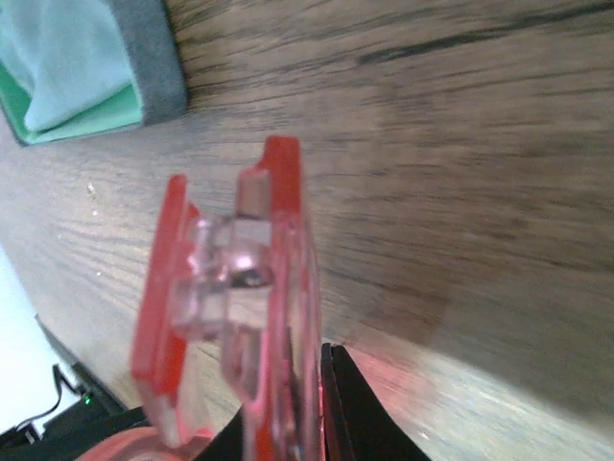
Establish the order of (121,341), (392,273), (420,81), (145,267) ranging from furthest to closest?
(121,341)
(145,267)
(392,273)
(420,81)

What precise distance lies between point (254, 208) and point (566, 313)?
6.7 centimetres

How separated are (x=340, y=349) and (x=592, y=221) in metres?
0.06

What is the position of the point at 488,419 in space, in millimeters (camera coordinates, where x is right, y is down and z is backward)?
(44, 46, -90)

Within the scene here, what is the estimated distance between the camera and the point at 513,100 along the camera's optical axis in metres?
0.06

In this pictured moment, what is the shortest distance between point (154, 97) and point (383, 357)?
99 mm

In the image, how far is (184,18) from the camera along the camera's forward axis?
0.10 metres

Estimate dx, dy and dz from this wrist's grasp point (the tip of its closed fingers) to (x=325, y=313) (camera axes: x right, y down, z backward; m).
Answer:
(0.005, -0.009, -0.020)

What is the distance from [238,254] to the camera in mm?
87

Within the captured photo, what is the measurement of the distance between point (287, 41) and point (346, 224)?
4.5 centimetres

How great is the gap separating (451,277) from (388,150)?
31 millimetres

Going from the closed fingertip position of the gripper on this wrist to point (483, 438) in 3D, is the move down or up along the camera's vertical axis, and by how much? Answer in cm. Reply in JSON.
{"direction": "down", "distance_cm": 1.8}

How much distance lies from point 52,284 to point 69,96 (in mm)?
354

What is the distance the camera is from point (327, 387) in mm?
74

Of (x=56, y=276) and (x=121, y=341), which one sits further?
(x=56, y=276)

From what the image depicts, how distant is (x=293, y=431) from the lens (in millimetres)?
75

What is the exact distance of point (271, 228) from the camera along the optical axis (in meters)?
0.09

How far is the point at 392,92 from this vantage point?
0.242ft

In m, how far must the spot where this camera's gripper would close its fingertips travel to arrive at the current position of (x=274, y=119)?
0.06

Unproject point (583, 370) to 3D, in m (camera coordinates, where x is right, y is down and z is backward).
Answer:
(0.053, 0.027, -0.070)

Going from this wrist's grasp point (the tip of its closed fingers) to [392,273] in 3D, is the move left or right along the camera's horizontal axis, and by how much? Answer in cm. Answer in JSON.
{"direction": "right", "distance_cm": 2.0}

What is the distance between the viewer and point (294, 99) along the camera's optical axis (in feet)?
0.30

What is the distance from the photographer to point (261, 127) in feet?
0.34

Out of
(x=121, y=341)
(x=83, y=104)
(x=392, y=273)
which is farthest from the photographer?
(x=121, y=341)

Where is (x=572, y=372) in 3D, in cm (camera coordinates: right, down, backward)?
(5.2, 2.7, -7.2)

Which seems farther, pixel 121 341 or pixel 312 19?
pixel 121 341
